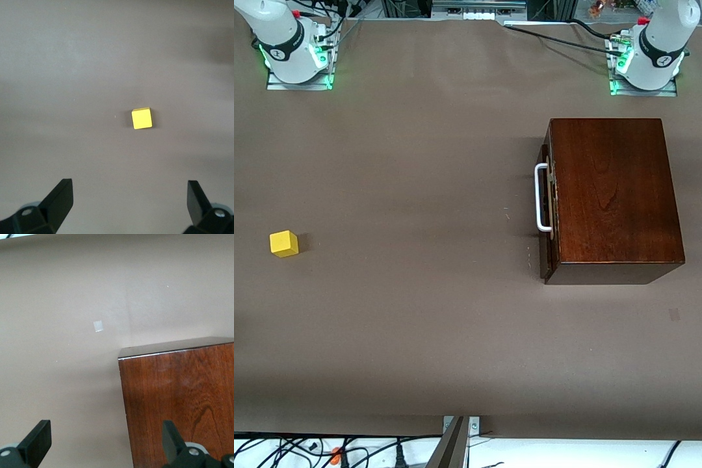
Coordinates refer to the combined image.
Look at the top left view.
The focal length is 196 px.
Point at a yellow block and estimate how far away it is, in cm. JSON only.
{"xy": [142, 118], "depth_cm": 52.2}
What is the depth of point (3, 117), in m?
0.58
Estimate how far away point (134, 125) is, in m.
0.53
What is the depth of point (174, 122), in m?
0.57
